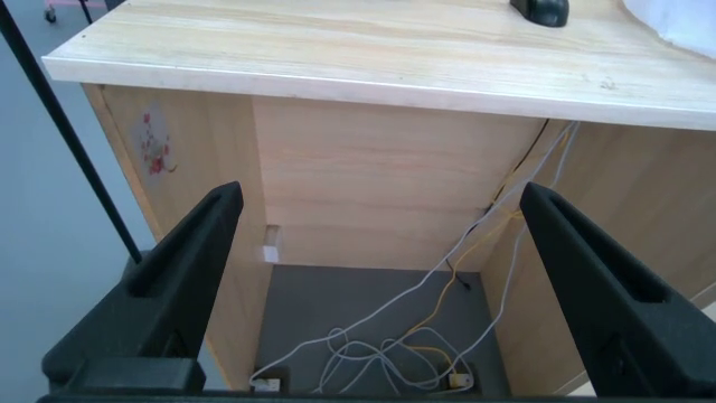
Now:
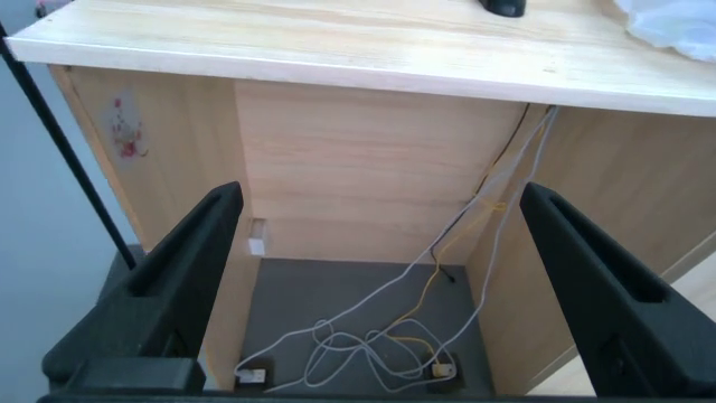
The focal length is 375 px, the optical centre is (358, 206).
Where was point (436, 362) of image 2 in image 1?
[454, 372]
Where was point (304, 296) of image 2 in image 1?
[318, 303]
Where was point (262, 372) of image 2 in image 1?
[276, 381]
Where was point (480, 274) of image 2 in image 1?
[497, 282]
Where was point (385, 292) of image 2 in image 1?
[400, 300]
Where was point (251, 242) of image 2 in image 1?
[265, 249]
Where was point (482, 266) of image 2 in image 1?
[499, 274]
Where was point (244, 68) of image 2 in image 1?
[288, 87]
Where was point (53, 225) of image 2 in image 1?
[66, 231]
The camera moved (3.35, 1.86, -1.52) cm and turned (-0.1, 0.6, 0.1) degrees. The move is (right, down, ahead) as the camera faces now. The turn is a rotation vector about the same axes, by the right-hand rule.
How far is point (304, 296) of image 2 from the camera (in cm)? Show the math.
In image 1: (318, 303)
Lens distortion: small
Corrected for the turn = (318, 303) rotated by (0.1, -0.6, -0.1) degrees = (314, 302)
Parallax in x = 314 - 304 = 10 px
Pixels from centre = 314 - 358 = -44 px
Depth = (focal length × move right - pixels from centre × move ahead) / parallax = (375 × 3.35 - (-44) × (-1.52)) / 10 = (1256.25 - 66.88) / 10 = 1189.37 / 10 = 118.9 cm
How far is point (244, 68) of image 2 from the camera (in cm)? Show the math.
In image 1: (288, 87)
Lens distortion: small
Corrected for the turn = (288, 87) rotated by (0.1, -0.6, -0.1) degrees = (284, 86)
Parallax in x = 284 - 244 = 40 px
Pixels from centre = 284 - 358 = -74 px
Depth = (focal length × move right - pixels from centre × move ahead) / parallax = (375 × 3.35 - (-74) × (-1.52)) / 40 = (1256.25 - 112.48) / 40 = 1143.77 / 40 = 28.6 cm
